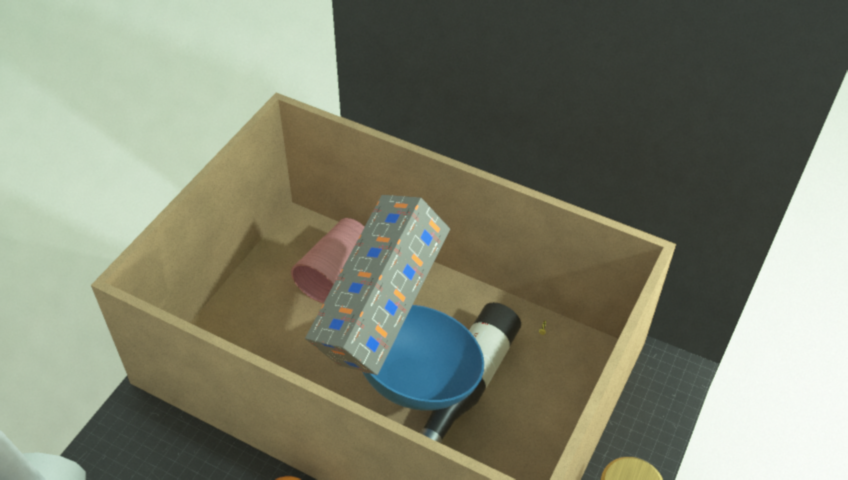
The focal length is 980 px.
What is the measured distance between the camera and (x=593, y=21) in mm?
1328

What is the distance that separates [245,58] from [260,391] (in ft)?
5.856

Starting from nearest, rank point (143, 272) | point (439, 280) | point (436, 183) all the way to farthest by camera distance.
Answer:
1. point (143, 272)
2. point (436, 183)
3. point (439, 280)

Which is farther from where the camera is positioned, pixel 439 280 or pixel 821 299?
pixel 821 299

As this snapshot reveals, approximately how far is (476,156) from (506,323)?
377 millimetres

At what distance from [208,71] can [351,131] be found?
1.484 m

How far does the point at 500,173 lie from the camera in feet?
5.331

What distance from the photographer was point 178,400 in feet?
4.269

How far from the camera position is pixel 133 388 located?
52.75 inches

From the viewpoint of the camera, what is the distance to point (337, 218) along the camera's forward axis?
5.028ft

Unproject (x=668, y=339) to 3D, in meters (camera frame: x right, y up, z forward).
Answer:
(0.430, -0.175, 1.719)

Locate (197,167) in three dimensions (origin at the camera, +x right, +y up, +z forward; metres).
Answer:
(-0.575, 0.184, 2.485)

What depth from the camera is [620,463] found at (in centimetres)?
115.2

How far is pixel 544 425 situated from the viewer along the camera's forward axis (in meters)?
1.305

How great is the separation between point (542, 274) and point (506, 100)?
294 mm

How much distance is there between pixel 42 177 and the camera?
2457mm

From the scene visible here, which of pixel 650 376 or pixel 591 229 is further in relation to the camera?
pixel 650 376
